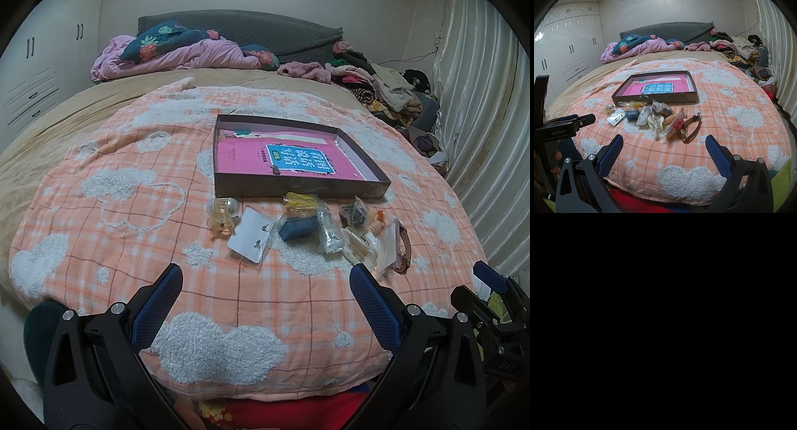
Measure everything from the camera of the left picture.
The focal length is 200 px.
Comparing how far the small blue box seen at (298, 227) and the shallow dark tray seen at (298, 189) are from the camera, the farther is the shallow dark tray.
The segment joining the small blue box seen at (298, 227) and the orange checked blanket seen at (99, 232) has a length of 10.1 inches.
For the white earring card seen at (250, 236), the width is 1.6 inches.
